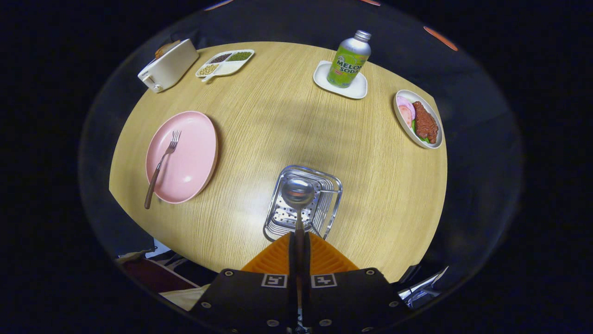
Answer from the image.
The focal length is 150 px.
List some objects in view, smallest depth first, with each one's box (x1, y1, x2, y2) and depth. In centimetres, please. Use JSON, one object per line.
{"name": "pink plate", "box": [145, 111, 218, 204], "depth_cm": 23.7}
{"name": "fork with brown handle", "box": [144, 130, 181, 209], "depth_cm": 24.0}
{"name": "silver wire basket", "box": [263, 165, 343, 242], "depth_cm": 25.0}
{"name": "white square plate", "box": [313, 60, 367, 99], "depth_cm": 29.3}

